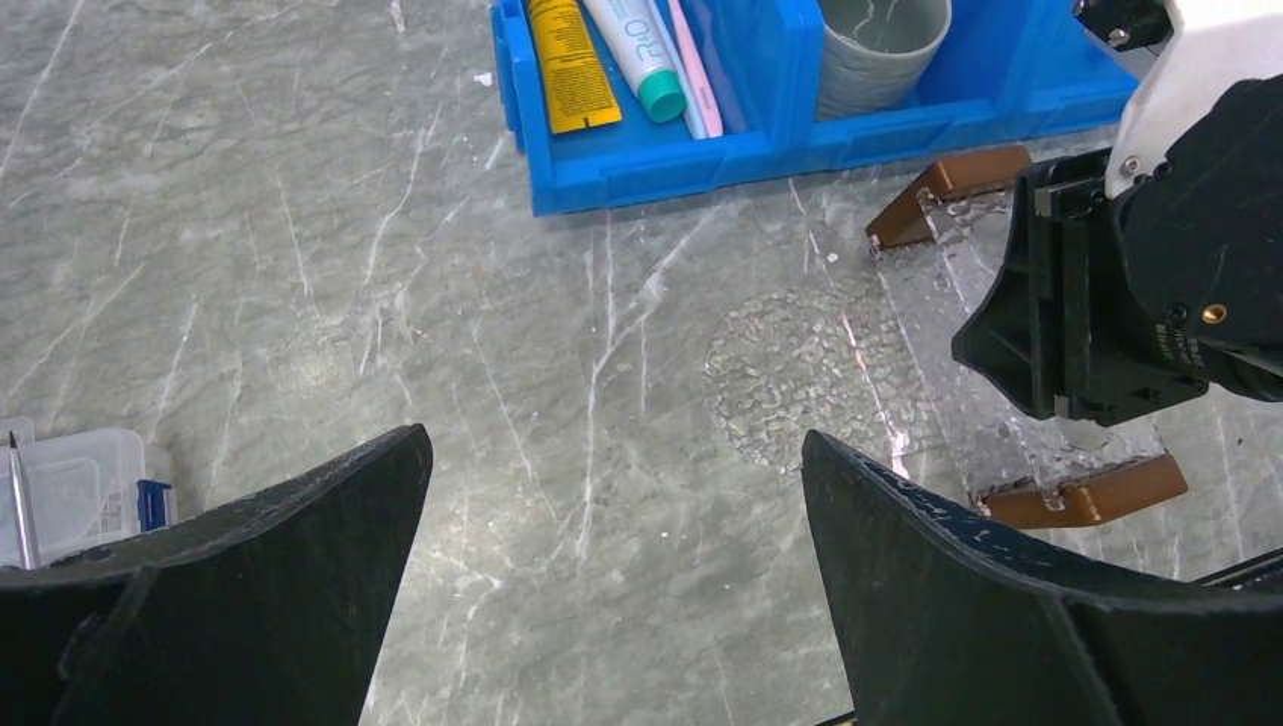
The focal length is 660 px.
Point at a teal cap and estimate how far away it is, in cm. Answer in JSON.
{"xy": [661, 97], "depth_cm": 41.1}
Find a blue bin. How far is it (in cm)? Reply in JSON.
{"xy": [1022, 82], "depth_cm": 39.4}
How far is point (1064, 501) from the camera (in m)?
0.306
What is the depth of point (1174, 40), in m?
0.194
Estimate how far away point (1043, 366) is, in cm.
25.4
